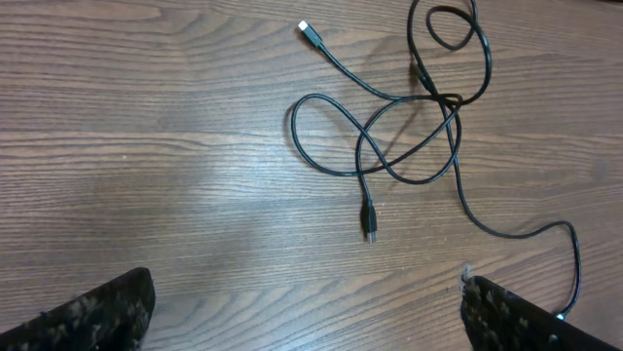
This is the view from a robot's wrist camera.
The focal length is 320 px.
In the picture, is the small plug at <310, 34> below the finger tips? no
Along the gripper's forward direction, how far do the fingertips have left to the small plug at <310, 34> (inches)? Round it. 12 inches
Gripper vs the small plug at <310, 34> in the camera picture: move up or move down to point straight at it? up
